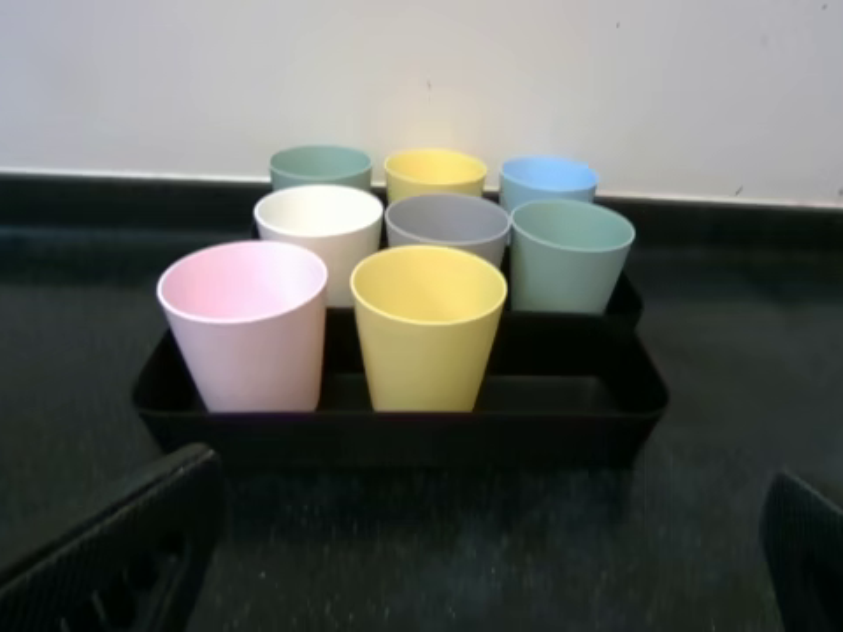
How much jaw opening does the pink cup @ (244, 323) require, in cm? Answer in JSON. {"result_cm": 6.6}
